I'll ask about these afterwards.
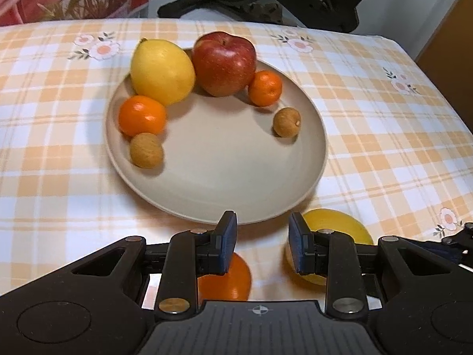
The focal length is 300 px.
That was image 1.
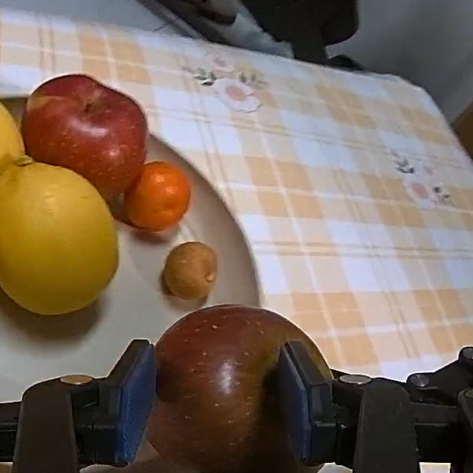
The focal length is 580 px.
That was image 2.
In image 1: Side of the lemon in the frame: left.
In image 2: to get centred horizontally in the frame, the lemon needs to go right.
